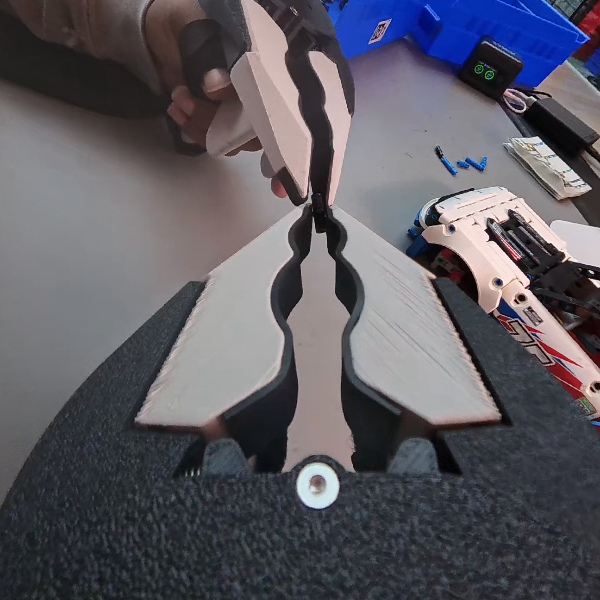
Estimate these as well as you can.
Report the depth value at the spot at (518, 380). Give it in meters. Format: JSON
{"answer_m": 0.071}
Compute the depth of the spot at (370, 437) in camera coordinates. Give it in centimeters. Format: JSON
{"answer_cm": 7.8}
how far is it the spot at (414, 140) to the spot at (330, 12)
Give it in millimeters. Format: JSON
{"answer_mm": 272}
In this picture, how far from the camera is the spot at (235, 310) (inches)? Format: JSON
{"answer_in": 3.5}
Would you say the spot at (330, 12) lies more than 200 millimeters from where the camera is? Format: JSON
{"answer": true}
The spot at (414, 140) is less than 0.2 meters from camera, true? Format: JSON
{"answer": false}
